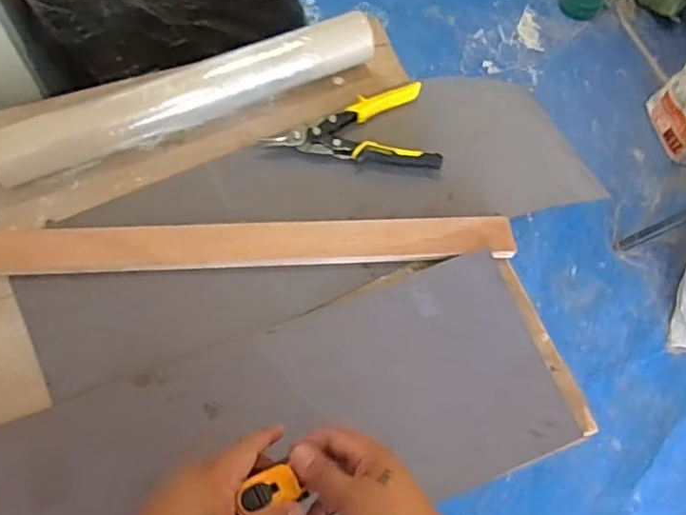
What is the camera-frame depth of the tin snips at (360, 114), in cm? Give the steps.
Edge pixels: (260, 143), (417, 98)
Real span across the view: about 22.3 cm
Apparent span = sqrt((417 - 260)^2 + (143 - 98)^2) = 163 px
Focal length: about 580 px
Depth = focal length * real span / apparent span = 580 * 22.3 / 163 = 79.3 cm
